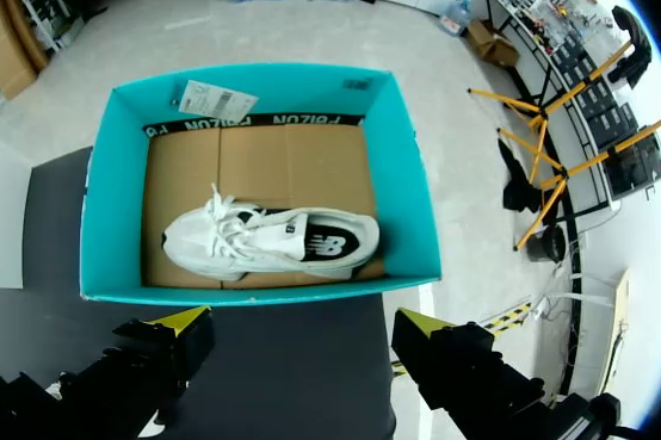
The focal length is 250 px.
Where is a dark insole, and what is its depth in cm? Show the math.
Location: (328, 242)
Endpoints: (330, 259), (332, 227)
Size in the image = sqrt((332 - 330)^2 + (259 - 227)^2) = 32 px
Real size: about 4.0 cm
Distance = focal length * real size / size in the image = 250 * 4.0 / 32 = 31.2 cm
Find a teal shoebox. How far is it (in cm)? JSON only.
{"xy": [296, 93], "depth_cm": 33.7}
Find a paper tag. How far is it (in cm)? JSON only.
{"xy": [203, 99], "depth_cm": 32.1}
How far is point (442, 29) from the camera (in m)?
1.764
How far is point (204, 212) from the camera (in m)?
0.307
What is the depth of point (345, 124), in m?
0.430
